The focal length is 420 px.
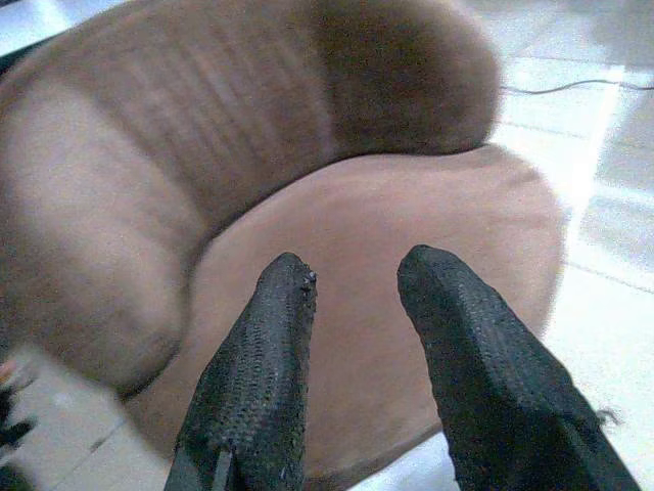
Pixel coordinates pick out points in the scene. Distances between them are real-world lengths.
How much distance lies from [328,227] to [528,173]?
368mm

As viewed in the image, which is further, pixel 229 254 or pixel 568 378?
pixel 229 254

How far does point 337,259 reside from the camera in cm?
61.5

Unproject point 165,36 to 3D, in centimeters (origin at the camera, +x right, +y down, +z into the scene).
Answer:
(-26.5, -33.6, 65.9)

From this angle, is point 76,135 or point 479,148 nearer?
point 76,135

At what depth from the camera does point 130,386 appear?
541 millimetres

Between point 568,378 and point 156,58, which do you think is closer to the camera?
point 568,378

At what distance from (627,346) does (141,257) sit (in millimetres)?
938

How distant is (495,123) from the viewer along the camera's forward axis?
2.456ft

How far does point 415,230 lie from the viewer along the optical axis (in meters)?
0.630

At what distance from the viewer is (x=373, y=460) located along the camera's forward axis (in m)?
0.450

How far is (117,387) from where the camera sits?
530 millimetres

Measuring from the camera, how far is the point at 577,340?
2.857 ft

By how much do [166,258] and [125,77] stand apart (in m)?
0.286

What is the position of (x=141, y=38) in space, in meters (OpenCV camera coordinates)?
(-0.297, -0.326, 0.646)

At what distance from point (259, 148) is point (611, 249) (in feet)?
2.920

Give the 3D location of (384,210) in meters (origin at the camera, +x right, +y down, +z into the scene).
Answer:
(0.092, -0.056, 0.683)

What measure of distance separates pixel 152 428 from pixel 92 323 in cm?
15.4

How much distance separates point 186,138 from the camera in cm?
67.8

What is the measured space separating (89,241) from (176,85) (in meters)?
0.302

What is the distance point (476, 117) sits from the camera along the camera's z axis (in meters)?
0.725

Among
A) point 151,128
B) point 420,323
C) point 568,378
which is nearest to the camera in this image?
point 568,378

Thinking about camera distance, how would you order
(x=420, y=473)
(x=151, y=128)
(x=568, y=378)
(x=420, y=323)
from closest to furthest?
(x=568, y=378)
(x=420, y=323)
(x=420, y=473)
(x=151, y=128)
